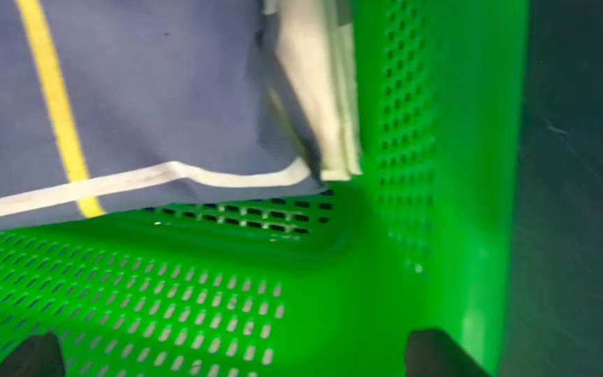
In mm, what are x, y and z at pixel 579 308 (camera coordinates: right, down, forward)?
(115, 45, 236)

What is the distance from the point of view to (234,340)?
0.203m

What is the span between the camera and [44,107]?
169 mm

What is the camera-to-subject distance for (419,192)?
0.162 meters

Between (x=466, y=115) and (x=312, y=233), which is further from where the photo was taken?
(x=312, y=233)

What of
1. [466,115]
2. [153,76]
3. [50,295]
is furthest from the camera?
[50,295]

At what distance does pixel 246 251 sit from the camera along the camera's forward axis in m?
0.243

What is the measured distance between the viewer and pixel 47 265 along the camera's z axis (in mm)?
223

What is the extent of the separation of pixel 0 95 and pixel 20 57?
0.060 ft

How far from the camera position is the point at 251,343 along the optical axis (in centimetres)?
20.3

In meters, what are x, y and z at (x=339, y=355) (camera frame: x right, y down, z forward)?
(0.012, 0.057, 0.196)

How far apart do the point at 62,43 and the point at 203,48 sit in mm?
56

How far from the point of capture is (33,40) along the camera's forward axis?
0.158m

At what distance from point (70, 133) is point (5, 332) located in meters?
0.085

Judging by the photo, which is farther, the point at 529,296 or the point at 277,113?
the point at 529,296

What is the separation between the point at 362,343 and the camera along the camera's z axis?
0.194 m

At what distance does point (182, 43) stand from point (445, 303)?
0.361ft

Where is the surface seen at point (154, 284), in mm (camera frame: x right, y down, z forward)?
(-70, 41, 221)

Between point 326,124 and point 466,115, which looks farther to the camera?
point 326,124

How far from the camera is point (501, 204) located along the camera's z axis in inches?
5.46

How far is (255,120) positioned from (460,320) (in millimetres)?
82

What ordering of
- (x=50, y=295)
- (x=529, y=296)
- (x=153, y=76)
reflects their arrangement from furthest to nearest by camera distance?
1. (x=529, y=296)
2. (x=50, y=295)
3. (x=153, y=76)

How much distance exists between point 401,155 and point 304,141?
36 millimetres
